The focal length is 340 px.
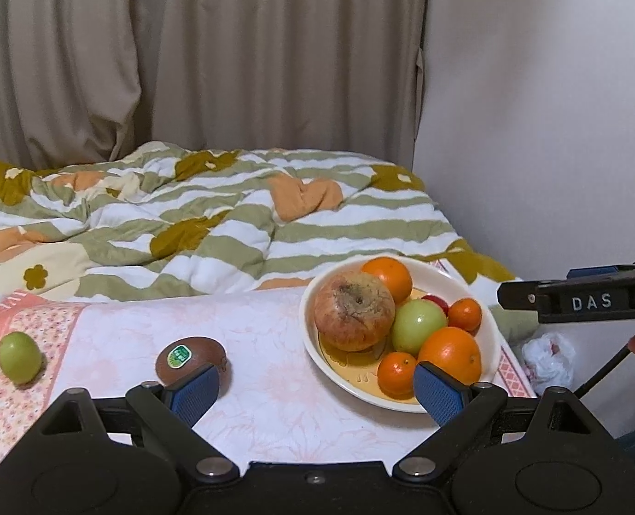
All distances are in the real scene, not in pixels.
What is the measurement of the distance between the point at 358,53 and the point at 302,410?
1.37m

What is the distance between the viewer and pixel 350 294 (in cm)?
28.5

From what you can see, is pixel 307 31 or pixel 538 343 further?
pixel 307 31

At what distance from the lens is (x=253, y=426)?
0.25 metres

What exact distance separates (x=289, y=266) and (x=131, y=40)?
1029 millimetres

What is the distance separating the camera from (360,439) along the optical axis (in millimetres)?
244

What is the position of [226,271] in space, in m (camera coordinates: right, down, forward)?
(-0.173, 0.026, 0.639)

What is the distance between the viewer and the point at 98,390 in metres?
0.25

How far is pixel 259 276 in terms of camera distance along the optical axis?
2.256ft

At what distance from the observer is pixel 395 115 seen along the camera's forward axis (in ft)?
4.47

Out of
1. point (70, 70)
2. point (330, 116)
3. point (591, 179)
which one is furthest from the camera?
point (330, 116)

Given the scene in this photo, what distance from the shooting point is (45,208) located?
77.0 cm

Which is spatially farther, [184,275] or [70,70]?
[70,70]

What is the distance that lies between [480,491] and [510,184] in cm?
96.6

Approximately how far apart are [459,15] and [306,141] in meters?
0.82

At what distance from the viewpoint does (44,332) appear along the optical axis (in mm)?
293

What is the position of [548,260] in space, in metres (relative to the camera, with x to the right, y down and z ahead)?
(0.572, -0.007, 0.715)
